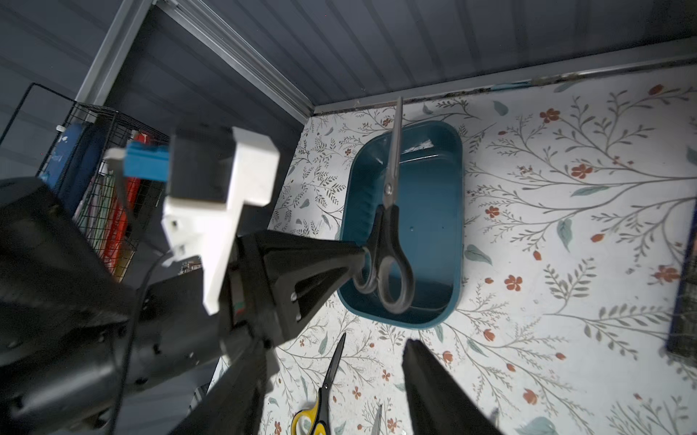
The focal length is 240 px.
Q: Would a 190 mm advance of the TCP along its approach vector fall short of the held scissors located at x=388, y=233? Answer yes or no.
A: No
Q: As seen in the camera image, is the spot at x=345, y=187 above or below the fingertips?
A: Above
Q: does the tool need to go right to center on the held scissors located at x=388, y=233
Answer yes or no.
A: Yes
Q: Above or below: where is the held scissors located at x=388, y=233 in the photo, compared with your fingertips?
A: Above
